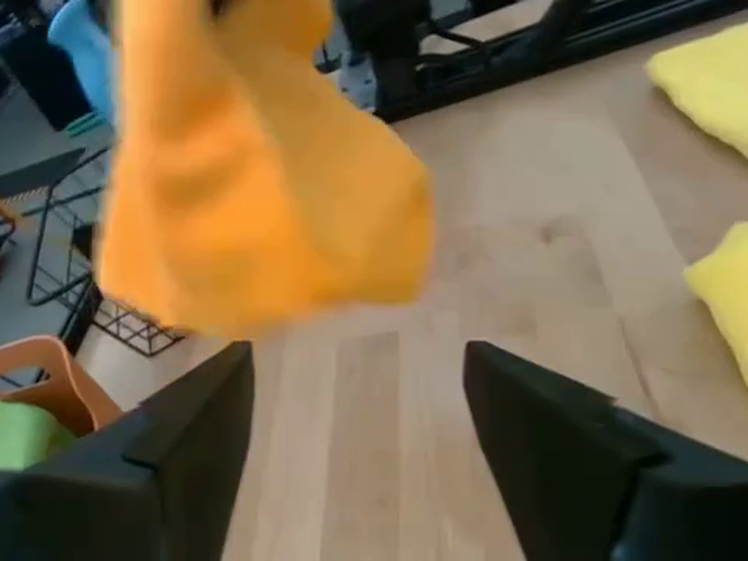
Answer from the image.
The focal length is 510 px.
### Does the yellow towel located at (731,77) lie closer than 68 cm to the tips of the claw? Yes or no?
yes

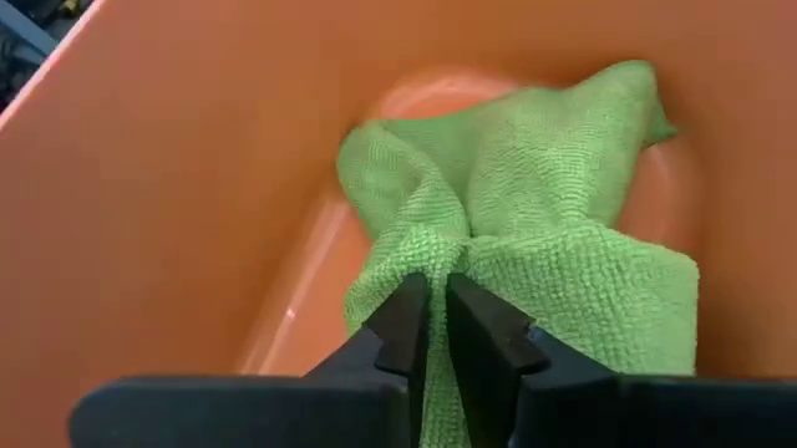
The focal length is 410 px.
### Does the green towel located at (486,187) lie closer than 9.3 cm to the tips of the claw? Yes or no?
yes

